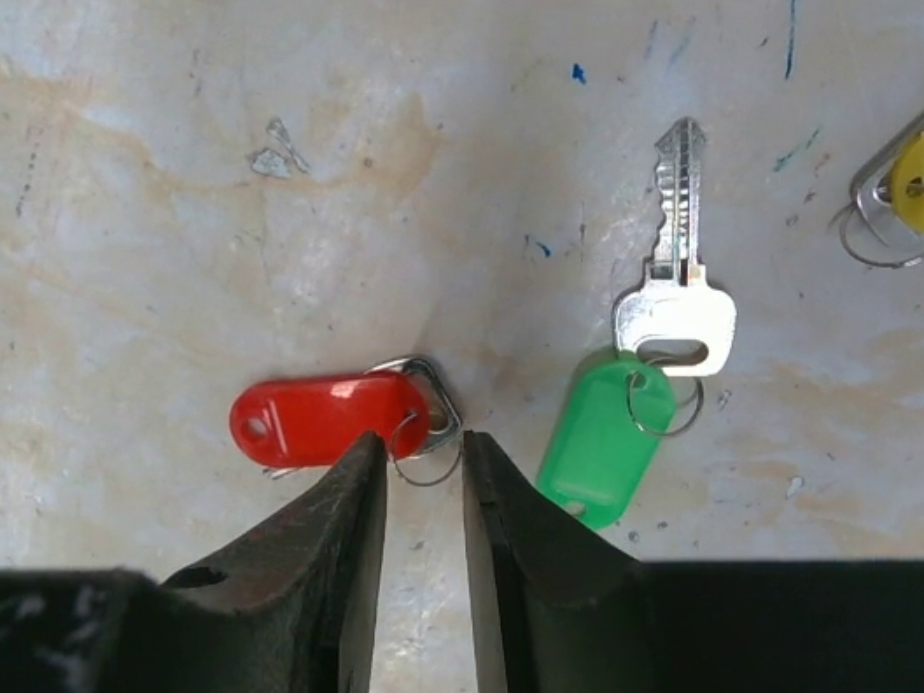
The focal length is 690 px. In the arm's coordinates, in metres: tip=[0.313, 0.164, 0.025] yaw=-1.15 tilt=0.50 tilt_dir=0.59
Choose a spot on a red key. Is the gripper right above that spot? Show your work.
Red key: pixel (291, 424)
Spot straight below the gripper: (432, 421)
Offset right in the picture ≈ -0.034 m
Offset up in the picture ≈ -0.001 m
Picture right, in the arm's axes = (cos(yaw), sin(yaw)) = (cos(-1.15), sin(-1.15)) = (0.408, -0.913)
Picture up, in the arm's axes = (-sin(yaw), cos(yaw)) = (0.913, 0.408)
Move = offset right × picture right + offset up × picture up = -0.034 × (0.408, -0.913) + (-0.001) × (0.913, 0.408) = (-0.015, 0.031) m
Target = tip + move = (0.313, 0.164) + (-0.015, 0.031) = (0.298, 0.195) m
Length of the move = √((-0.015)² + 0.031²) = 0.034 m
Lined up (within 0.02 m)? 0.034 ≥ 0.02, so no
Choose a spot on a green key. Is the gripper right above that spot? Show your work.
Green key: pixel (597, 455)
Spot straight below the gripper: (432, 421)
Offset right in the picture ≈ 0.038 m
Offset up in the picture ≈ -0.006 m
Picture right, in the arm's axes = (cos(yaw), sin(yaw)) = (cos(-1.15), sin(-1.15)) = (0.408, -0.913)
Picture up, in the arm's axes = (-sin(yaw), cos(yaw)) = (0.913, 0.408)
Move = offset right × picture right + offset up × picture up = 0.038 × (0.408, -0.913) + (-0.006) × (0.913, 0.408) = (0.010, -0.037) m
Target = tip + move = (0.313, 0.164) + (0.010, -0.037) = (0.323, 0.127) m
Length of the move = √(0.010² + (-0.037)²) = 0.038 m
Lined up (within 0.02 m)? 0.038 ≥ 0.02, so no
